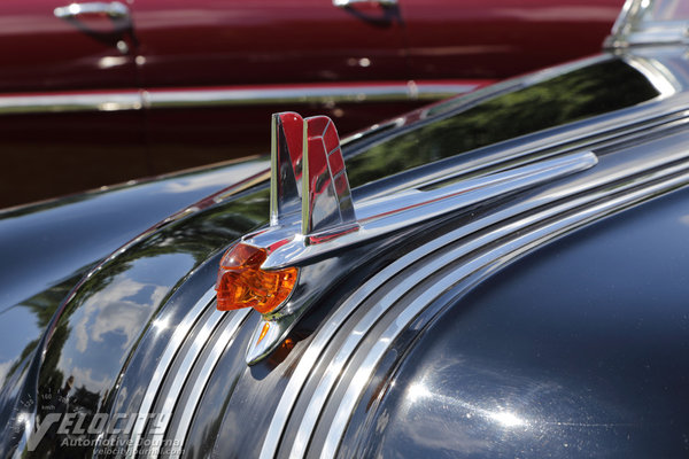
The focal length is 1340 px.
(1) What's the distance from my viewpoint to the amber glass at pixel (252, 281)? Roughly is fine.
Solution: roughly 114 cm
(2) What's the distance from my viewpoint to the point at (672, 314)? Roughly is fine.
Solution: roughly 108 cm
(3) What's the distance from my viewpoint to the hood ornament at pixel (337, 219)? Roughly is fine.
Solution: roughly 116 cm
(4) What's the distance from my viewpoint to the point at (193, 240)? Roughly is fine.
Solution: roughly 139 cm
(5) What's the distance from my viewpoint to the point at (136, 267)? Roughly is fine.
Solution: roughly 138 cm
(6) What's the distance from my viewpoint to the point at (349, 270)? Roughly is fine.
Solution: roughly 116 cm
